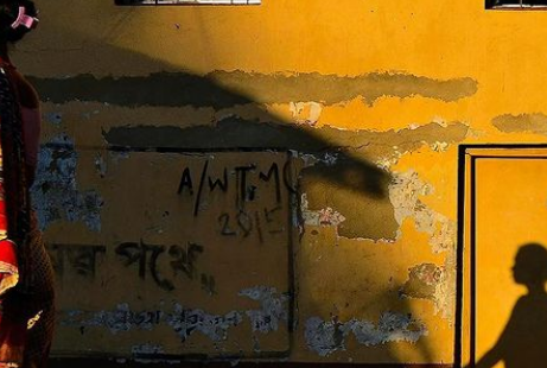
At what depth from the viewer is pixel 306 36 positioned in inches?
362

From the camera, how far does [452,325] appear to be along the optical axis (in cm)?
907

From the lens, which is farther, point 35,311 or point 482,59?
point 482,59

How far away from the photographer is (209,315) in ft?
29.8

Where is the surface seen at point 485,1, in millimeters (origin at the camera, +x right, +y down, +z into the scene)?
(1358, -1166, 9203)

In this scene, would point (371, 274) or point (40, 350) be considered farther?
point (371, 274)

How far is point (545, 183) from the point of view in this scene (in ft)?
30.1

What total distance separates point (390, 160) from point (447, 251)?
67 cm

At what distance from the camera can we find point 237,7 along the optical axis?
9.18 metres

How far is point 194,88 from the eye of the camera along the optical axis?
30.2 feet

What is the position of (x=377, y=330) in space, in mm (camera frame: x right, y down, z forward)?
(659, 925, 9059)

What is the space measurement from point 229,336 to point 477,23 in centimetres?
254

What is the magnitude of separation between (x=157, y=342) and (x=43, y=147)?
1450mm

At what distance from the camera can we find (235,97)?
30.1 feet

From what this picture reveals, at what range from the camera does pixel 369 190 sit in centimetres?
909

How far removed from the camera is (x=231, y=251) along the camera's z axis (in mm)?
9122

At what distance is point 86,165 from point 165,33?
0.99 m

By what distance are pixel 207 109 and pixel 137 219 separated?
83 centimetres

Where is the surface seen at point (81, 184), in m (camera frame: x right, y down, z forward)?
(-1.23, 0.00, 9.16)

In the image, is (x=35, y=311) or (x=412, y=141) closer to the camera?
(x=35, y=311)

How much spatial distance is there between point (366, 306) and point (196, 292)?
42.5 inches
